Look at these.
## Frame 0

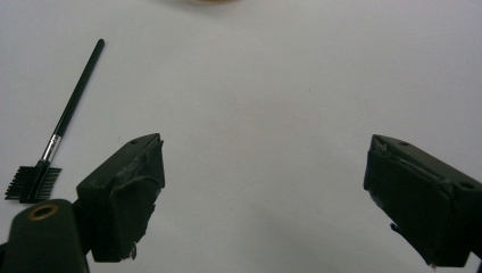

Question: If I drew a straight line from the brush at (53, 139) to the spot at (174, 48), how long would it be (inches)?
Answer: They're about 5.0 in apart.

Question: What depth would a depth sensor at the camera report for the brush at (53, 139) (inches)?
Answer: The camera is 7.2 in from the brush at (53, 139).

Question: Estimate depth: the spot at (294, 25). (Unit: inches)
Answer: That's 10.0 in.

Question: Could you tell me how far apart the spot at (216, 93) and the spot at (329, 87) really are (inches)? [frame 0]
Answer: That's roughly 3.7 in.

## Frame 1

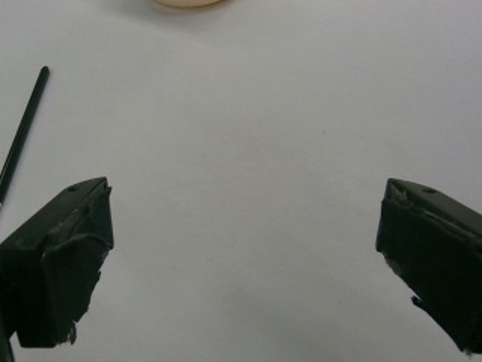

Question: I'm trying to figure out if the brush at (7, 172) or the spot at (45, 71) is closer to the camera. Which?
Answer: The brush at (7, 172), by the look of it.

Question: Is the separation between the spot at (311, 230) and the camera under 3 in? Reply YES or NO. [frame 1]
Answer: NO.

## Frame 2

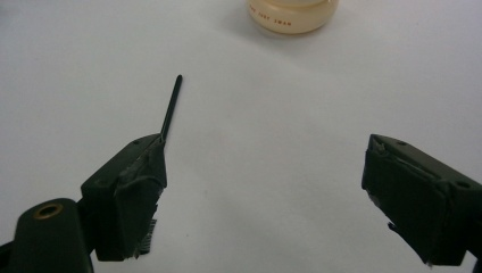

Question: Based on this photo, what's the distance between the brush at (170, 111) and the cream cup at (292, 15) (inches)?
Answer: ~6.1 in

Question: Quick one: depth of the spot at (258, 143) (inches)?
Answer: It's roughly 8.3 in from the lens.

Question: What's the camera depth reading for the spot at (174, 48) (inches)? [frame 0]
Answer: I'd estimate 9.4 in.

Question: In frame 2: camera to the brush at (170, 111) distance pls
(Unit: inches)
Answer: Close to 9.1 in.

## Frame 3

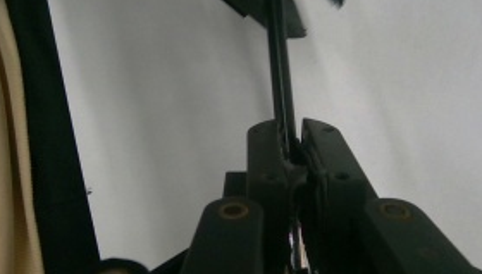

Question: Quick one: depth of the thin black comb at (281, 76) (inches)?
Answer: Around 4.4 in.

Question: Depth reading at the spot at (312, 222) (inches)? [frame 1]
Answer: It's 7.0 in away.

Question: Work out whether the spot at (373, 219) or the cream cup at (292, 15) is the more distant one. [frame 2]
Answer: My answer is the cream cup at (292, 15).

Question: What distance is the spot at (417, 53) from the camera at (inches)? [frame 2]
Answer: Around 9.9 in.

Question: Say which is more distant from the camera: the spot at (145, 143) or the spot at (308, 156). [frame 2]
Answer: The farther one is the spot at (308, 156).

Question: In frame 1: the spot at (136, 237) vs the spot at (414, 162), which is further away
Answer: The spot at (414, 162) is the more distant one.

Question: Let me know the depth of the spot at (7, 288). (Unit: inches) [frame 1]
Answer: I'd estimate 2.4 in.

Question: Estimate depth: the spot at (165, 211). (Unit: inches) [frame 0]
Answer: The camera is 6.0 in from the spot at (165, 211).

